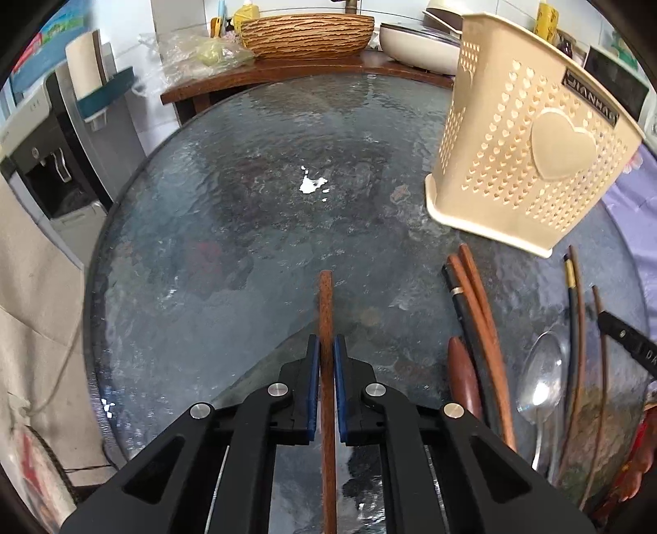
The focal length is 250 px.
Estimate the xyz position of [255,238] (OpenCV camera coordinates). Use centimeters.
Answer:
(-5.0, -2.7, 16.9)

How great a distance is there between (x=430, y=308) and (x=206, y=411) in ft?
0.43

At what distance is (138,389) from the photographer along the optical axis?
11.2cm

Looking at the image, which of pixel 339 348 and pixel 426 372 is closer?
pixel 339 348

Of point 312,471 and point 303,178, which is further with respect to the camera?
point 303,178

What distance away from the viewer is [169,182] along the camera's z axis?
0.681 feet

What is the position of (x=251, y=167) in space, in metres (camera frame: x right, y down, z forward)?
(-0.071, -0.102, 0.213)

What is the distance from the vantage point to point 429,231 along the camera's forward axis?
0.18 meters

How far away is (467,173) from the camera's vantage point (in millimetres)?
135

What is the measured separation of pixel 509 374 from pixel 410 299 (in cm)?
8.6

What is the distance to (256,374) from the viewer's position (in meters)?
0.12

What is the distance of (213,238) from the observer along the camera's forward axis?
17.0cm

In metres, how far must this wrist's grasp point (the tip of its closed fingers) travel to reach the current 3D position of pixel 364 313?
0.03

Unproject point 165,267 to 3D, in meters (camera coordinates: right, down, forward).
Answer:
(-0.119, -0.006, 0.156)

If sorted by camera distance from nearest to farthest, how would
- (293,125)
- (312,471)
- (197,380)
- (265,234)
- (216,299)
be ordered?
1. (312,471)
2. (197,380)
3. (216,299)
4. (265,234)
5. (293,125)

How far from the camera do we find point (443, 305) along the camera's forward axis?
0.15m

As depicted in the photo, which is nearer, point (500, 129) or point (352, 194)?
point (500, 129)

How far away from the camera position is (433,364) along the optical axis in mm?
127

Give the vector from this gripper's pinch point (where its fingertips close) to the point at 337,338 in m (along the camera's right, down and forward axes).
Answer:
(0.004, -0.007, -0.020)

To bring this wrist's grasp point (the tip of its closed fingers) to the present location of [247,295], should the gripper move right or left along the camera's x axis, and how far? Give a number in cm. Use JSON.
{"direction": "left", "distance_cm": 4.8}

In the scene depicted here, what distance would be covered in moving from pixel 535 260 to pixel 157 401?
0.30 meters

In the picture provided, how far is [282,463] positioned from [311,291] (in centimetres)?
10.0

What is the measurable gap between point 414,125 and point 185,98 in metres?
0.58

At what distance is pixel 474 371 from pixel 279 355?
109 mm

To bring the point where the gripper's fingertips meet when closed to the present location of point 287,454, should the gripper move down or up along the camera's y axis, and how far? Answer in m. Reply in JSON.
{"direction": "down", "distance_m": 0.054}

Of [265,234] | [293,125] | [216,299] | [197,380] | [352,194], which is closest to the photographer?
[197,380]

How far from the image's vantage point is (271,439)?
61 mm
